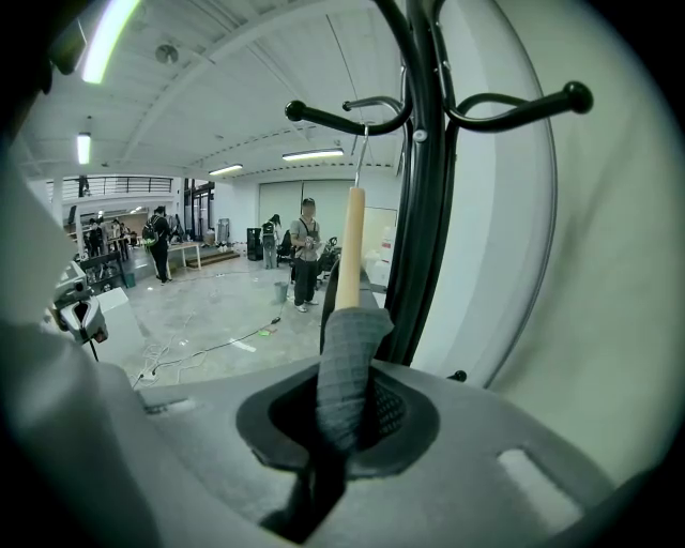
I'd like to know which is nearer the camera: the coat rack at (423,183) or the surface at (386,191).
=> coat rack at (423,183)
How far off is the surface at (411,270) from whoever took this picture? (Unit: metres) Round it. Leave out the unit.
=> 0.13
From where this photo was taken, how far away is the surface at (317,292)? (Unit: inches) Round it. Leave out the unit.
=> 117
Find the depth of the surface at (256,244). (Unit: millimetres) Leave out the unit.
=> 4692
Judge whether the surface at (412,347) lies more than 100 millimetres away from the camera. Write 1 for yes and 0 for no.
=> 1
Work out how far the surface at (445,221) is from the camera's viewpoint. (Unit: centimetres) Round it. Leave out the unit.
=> 12
